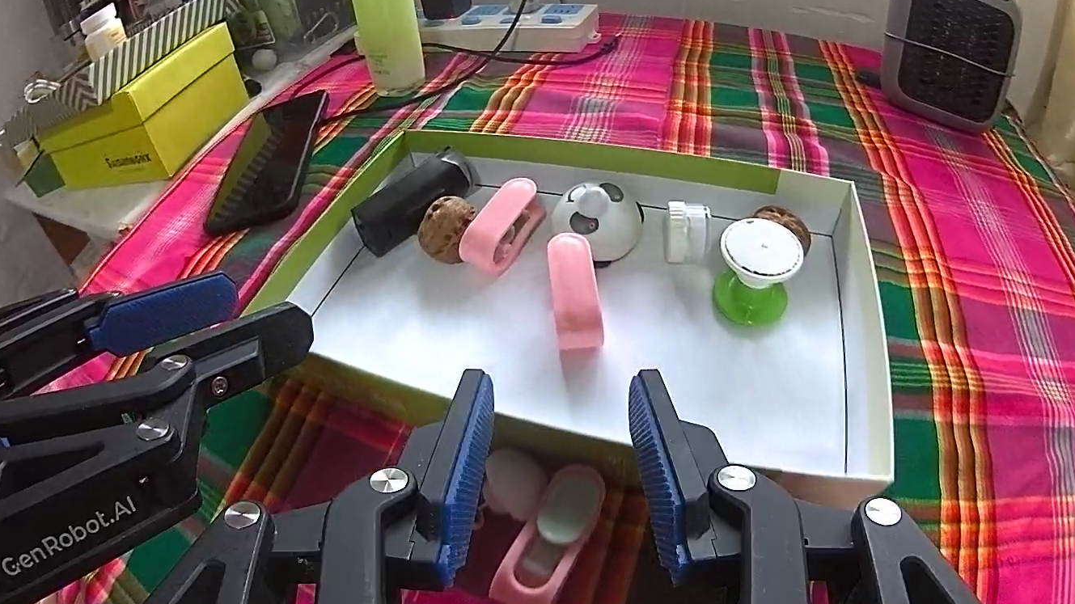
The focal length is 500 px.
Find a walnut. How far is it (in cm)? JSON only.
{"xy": [445, 223], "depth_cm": 21.9}
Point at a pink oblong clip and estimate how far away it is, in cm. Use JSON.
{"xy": [508, 219], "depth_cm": 22.2}
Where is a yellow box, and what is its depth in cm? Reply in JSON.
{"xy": [153, 124], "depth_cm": 32.2}
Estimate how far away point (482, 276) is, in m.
0.229
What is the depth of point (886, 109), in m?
0.327
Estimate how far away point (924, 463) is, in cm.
14.0
